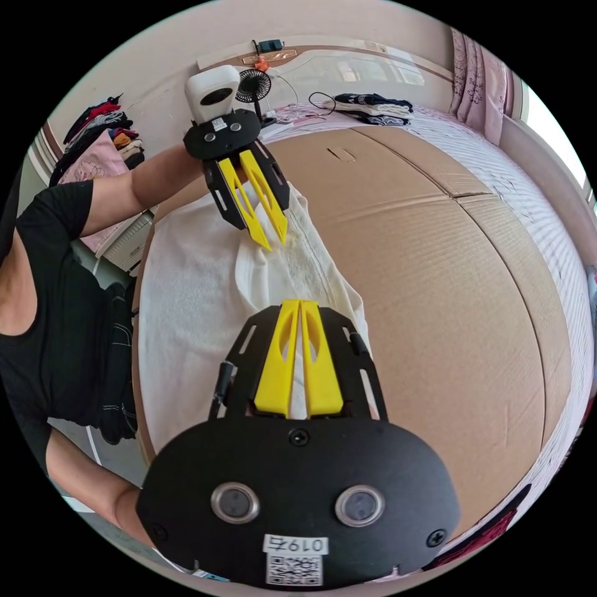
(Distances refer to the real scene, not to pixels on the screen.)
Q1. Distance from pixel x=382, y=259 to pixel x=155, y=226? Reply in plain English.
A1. Measured in 3D, the distance from pixel x=155, y=226 to pixel x=382, y=259 is 72.5 cm.

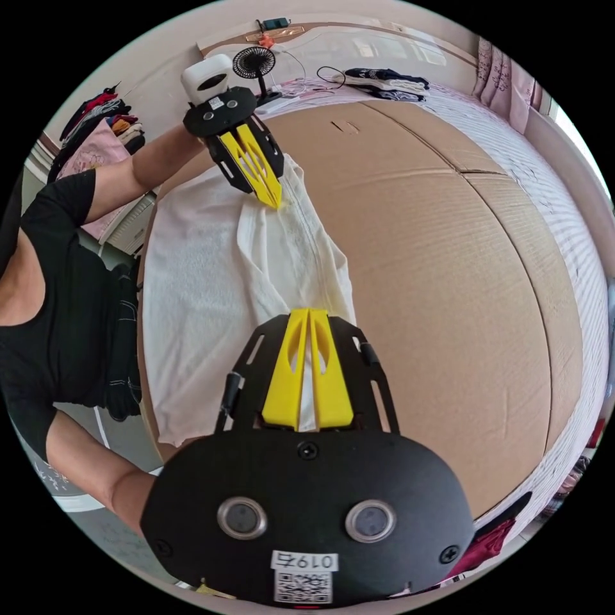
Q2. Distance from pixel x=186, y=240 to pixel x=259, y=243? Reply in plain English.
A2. Measured in 3D, the distance from pixel x=259, y=243 to pixel x=186, y=240 is 22.3 cm.

